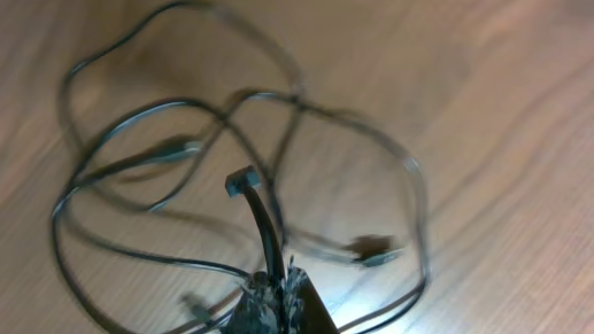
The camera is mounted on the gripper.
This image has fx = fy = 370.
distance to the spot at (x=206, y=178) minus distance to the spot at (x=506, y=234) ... -4 centimeters
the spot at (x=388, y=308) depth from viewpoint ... 27 centimeters
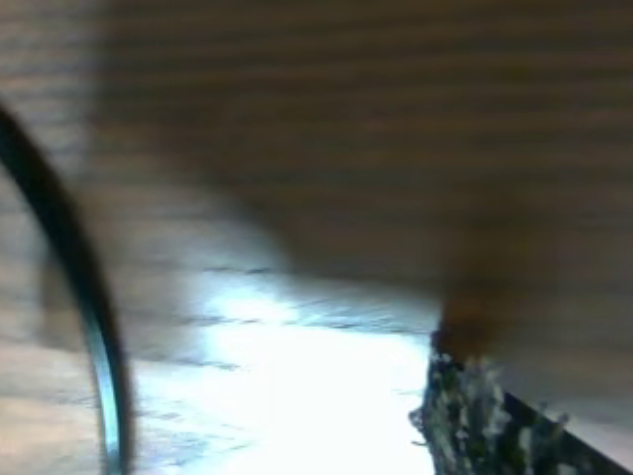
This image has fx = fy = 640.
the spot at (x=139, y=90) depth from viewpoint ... 9 centimeters
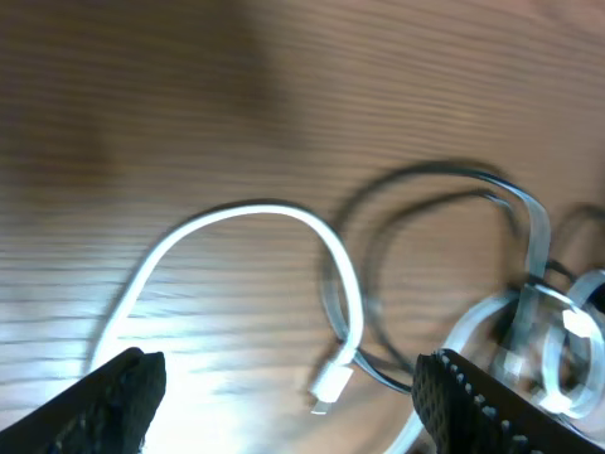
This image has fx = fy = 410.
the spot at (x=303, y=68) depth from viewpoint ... 16 centimeters
